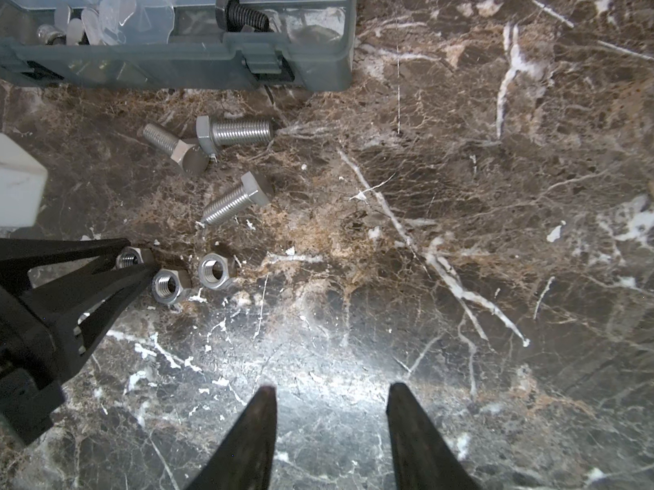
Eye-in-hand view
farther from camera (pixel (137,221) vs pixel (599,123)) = pixel (137,221)
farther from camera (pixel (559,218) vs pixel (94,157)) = pixel (94,157)
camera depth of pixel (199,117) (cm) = 19.0
